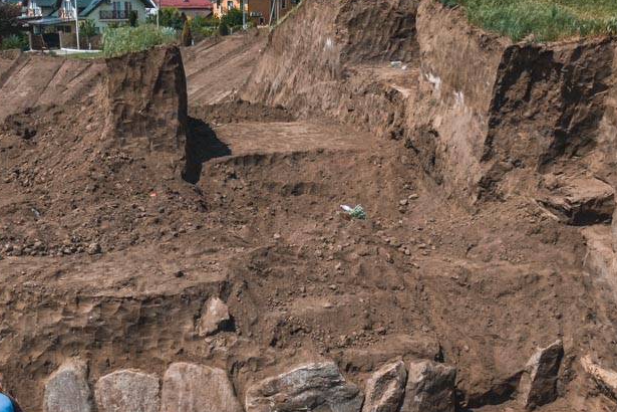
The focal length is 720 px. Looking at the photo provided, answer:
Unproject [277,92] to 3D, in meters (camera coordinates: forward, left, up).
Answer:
(15.59, 0.69, 2.39)

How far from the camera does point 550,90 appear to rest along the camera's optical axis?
861cm

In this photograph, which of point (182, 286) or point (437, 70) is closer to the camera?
point (182, 286)

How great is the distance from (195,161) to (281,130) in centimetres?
227

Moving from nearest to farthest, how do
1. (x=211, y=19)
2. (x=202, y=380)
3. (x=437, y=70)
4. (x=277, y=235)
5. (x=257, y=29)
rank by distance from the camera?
(x=202, y=380) → (x=277, y=235) → (x=437, y=70) → (x=257, y=29) → (x=211, y=19)

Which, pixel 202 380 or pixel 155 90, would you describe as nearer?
pixel 202 380

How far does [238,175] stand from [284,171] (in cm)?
70

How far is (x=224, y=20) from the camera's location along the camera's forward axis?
46066 mm

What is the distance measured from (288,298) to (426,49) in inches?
221

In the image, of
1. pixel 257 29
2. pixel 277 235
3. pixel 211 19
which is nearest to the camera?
pixel 277 235

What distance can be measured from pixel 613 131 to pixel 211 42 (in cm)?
2076

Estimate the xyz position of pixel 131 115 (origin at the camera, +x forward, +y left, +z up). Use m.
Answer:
(9.98, 2.46, 1.26)

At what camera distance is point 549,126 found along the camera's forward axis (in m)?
8.58

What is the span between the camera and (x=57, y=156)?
10.2m

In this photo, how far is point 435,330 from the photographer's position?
735 centimetres

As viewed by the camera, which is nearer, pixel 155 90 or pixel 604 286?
pixel 604 286

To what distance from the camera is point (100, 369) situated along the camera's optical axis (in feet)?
21.7

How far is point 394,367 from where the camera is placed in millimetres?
6676

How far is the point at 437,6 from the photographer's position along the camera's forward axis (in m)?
11.2

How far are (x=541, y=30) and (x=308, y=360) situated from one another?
4.99 m

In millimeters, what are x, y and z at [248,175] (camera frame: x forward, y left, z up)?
(10487, 887, 437)

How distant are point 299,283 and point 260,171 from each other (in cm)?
355

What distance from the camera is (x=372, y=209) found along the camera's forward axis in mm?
10295
